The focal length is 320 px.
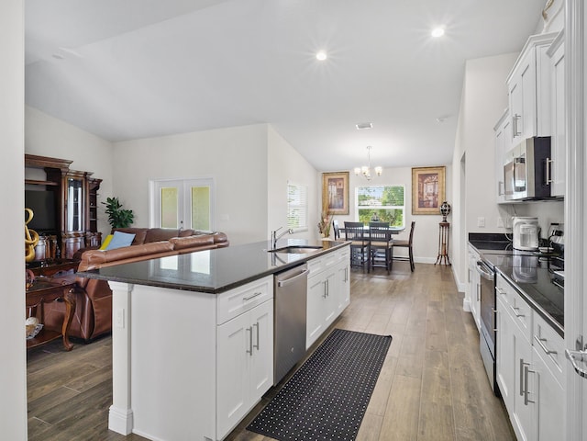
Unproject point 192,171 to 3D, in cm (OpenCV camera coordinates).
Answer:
(-214, -104, 684)

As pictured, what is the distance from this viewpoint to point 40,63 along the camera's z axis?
197 inches

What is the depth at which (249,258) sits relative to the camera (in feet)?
8.11

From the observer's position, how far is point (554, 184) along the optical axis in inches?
76.9

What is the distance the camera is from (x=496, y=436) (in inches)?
70.7

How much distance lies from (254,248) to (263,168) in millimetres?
3198

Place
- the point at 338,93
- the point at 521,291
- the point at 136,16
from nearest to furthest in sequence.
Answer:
the point at 521,291, the point at 136,16, the point at 338,93

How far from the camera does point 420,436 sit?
180cm

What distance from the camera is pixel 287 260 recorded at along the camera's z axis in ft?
7.93

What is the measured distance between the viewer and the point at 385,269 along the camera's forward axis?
22.7ft

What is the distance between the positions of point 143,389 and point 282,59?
3.93 m

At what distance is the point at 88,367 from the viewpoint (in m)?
2.60

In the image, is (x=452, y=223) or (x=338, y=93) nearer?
(x=338, y=93)

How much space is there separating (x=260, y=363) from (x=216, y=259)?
0.83 m

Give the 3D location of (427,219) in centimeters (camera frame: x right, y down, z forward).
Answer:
(333, -3, 804)

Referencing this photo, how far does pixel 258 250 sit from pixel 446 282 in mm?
4068

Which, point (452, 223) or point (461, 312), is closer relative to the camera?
point (461, 312)

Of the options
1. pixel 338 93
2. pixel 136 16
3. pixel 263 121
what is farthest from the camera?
pixel 263 121

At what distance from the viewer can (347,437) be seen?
70.6 inches

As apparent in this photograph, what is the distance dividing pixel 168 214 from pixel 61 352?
4698 mm

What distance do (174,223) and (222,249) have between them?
4.64 m

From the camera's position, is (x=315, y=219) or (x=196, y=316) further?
(x=315, y=219)

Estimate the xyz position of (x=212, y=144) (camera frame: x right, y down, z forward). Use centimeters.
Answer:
(-165, -154, 658)
